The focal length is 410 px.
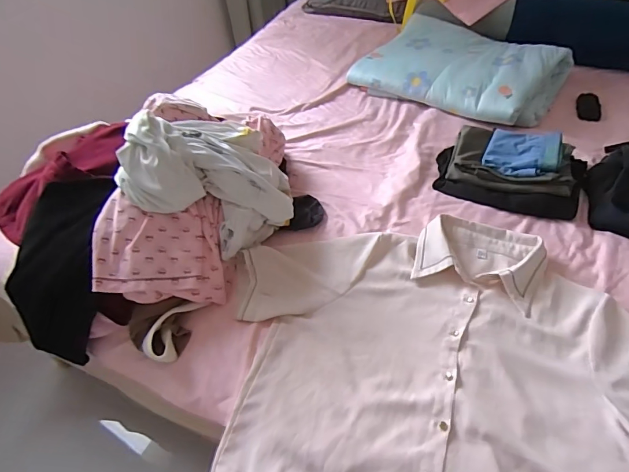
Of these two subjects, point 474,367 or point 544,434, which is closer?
point 544,434

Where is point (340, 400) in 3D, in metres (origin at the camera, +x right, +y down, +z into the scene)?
(0.037, 0.235, 0.583)

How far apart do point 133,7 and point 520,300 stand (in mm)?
1787

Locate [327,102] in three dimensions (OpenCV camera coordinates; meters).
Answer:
(0.038, -0.395, 1.208)

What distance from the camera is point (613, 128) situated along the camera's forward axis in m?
0.999

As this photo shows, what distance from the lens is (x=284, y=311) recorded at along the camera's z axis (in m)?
0.692

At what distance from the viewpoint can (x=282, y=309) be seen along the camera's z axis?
2.281 ft

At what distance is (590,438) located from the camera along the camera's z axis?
1.744 feet

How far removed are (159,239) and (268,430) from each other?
346 millimetres

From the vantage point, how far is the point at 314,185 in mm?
930

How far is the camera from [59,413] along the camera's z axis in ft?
4.412

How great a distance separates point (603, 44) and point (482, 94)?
0.514 metres

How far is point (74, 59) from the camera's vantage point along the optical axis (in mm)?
1513

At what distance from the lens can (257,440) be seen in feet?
1.889

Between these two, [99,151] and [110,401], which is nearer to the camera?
[99,151]

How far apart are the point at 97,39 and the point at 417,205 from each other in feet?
4.794

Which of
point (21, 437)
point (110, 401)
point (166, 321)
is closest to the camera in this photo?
point (166, 321)

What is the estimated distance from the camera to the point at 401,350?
635 mm

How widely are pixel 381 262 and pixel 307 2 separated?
141.6cm

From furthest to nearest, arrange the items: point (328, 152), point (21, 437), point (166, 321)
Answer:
1. point (21, 437)
2. point (328, 152)
3. point (166, 321)

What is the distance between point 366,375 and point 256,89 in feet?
3.166

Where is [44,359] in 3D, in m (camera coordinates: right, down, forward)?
(-0.790, 0.361, 1.190)

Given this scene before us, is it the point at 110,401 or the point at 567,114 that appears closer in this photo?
the point at 567,114
